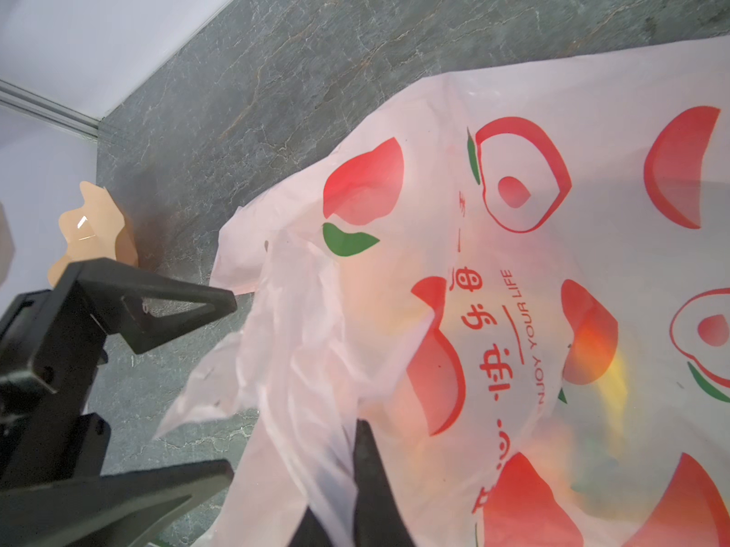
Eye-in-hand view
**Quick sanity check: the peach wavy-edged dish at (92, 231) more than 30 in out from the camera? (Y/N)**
N

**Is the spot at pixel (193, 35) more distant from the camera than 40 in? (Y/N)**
N

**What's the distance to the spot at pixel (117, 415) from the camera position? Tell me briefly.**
Looks like 18.6 in.

